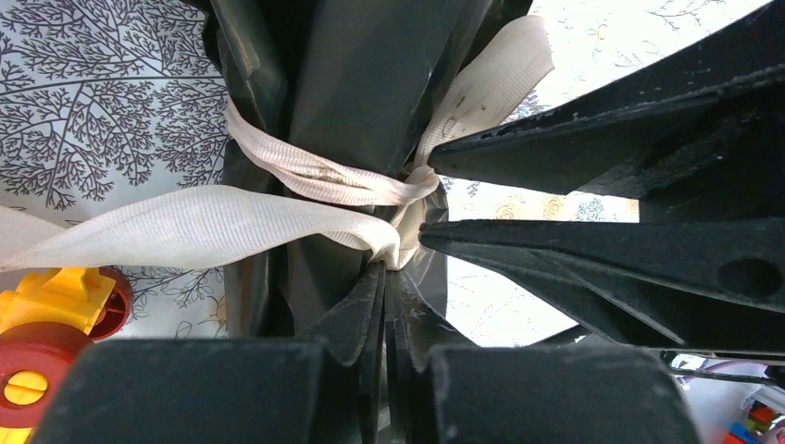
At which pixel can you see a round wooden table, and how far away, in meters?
This photo doesn't show any round wooden table.
